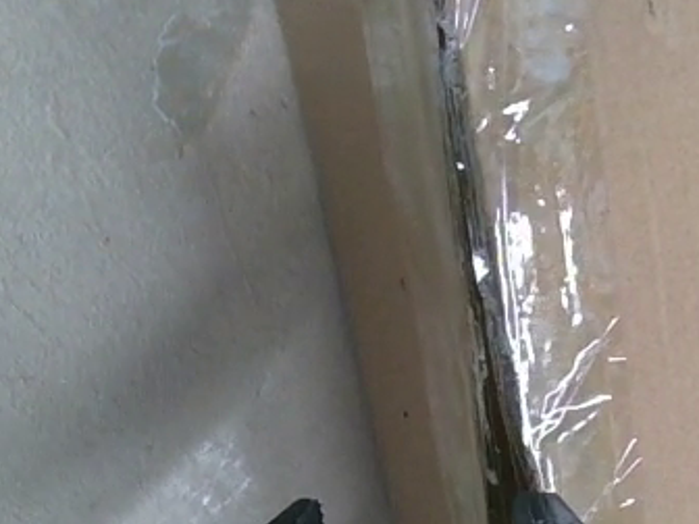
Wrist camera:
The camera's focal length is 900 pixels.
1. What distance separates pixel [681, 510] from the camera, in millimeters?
158 millimeters.
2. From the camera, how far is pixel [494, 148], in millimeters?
135 millimeters.
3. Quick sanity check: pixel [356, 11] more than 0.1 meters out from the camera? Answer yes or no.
Yes.
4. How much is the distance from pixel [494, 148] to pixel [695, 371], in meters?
0.060 meters.
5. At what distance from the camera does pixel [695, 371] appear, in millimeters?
157 millimeters.
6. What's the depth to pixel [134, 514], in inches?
7.0 inches.
